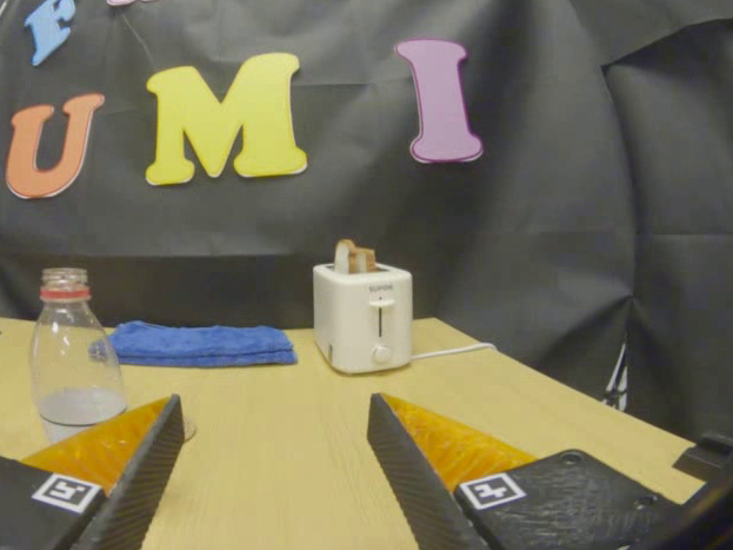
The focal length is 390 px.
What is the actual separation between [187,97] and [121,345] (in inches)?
23.72

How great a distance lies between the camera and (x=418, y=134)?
0.687m

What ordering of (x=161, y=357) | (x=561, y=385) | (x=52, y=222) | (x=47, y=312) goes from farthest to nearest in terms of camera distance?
(x=52, y=222) → (x=161, y=357) → (x=561, y=385) → (x=47, y=312)

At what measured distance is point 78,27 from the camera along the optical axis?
634 mm

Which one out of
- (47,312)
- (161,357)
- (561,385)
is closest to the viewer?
(47,312)

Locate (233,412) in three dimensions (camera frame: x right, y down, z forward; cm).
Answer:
(-14.7, 19.1, 40.4)

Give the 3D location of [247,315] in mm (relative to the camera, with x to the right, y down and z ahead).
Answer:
(-234, 94, 727)

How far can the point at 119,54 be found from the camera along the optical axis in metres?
0.655

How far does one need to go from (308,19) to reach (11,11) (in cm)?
133.9

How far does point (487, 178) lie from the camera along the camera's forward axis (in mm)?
695

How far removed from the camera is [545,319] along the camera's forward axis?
0.683 meters

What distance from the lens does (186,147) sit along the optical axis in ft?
2.224

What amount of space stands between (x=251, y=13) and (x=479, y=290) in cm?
87.9

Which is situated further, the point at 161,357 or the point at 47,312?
the point at 161,357

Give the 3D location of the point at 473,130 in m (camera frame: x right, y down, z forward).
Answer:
(0.225, -0.310, 0.677)

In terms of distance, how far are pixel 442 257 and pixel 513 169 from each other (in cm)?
24.3

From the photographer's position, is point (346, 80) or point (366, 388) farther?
point (346, 80)

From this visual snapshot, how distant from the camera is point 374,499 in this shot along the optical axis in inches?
10.13

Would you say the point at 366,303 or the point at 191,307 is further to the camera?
the point at 191,307

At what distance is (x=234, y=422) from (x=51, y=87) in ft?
3.539

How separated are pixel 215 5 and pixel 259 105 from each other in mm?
389

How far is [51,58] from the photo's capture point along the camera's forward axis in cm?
63.6

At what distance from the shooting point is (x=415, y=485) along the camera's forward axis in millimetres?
96
